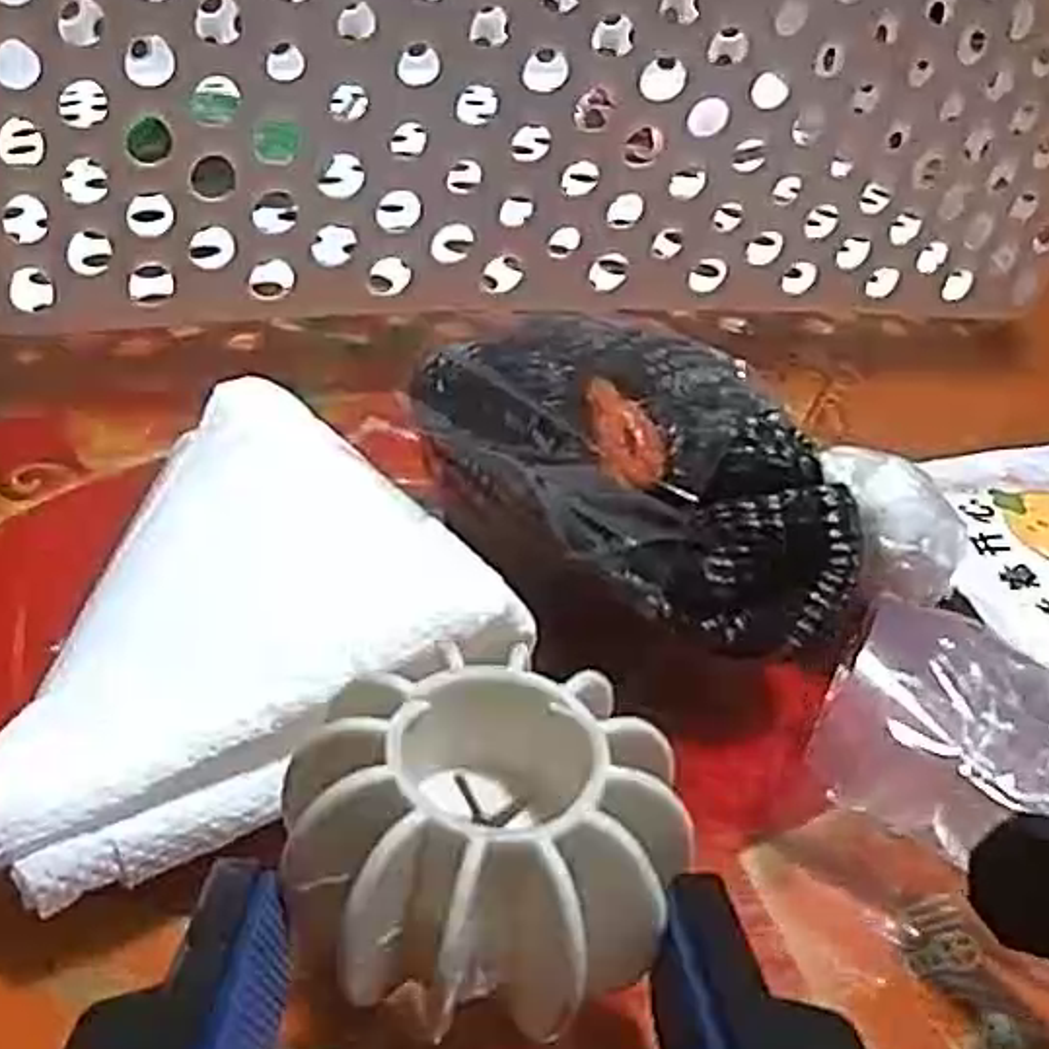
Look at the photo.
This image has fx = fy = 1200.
**The folded white cloth at column 226, row 651 never gets reached by a sideways scan starting at the image centre if the scan goes which way, right or left?**
right

**Does the right half of the photo contain more or less of the folded white cloth at column 226, row 651 than the left half?**
less

